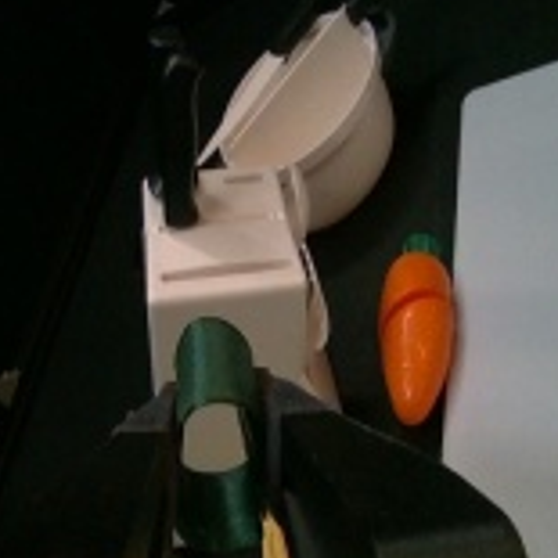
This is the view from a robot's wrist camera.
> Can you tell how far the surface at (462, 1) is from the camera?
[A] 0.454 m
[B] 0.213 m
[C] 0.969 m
A
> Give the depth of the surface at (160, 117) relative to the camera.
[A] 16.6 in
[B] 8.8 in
B
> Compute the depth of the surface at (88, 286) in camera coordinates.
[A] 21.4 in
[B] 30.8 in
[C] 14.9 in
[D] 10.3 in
A
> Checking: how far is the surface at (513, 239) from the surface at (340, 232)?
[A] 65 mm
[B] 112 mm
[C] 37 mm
B
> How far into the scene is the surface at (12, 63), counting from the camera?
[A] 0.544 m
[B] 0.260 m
A
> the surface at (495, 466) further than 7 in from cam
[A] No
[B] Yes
B
